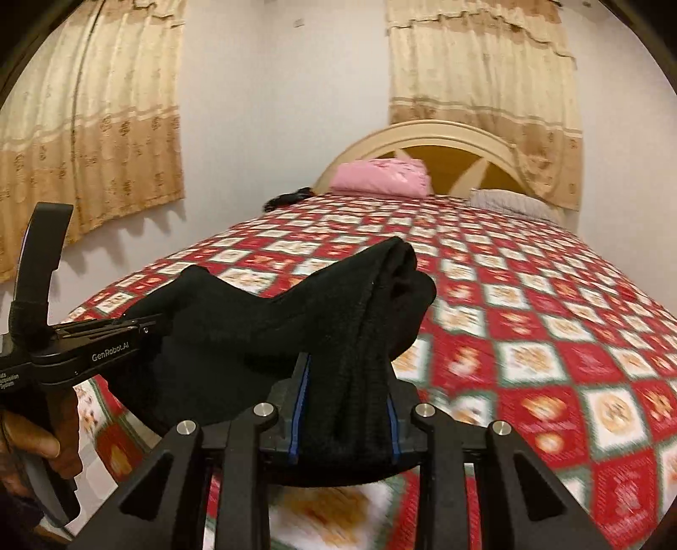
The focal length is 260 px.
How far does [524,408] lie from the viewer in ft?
0.591

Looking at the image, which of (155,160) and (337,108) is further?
(337,108)

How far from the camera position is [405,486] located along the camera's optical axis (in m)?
0.148

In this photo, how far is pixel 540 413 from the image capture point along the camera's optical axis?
6.56 inches

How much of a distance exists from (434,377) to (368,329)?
17.4cm

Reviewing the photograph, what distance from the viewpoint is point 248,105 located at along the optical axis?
163.8 cm

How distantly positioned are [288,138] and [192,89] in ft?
3.165

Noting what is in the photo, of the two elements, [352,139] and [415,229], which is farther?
[352,139]

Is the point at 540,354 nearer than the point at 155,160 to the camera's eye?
Yes

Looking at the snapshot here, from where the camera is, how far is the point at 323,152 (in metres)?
1.890

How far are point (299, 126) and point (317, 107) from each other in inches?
9.11

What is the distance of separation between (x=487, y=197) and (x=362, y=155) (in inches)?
37.43

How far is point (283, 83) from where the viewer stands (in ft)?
5.643

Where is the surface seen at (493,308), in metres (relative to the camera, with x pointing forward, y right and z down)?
(0.362, 0.243, 0.028)

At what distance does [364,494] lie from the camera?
14.4 centimetres

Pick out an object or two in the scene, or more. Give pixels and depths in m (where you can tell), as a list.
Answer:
- bedspread (550,322): 0.305 m
- black pants (271,322)

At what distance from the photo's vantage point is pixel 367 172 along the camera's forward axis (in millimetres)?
1453

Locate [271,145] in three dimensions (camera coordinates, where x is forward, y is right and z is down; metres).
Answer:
(1.942, -0.599, -1.251)
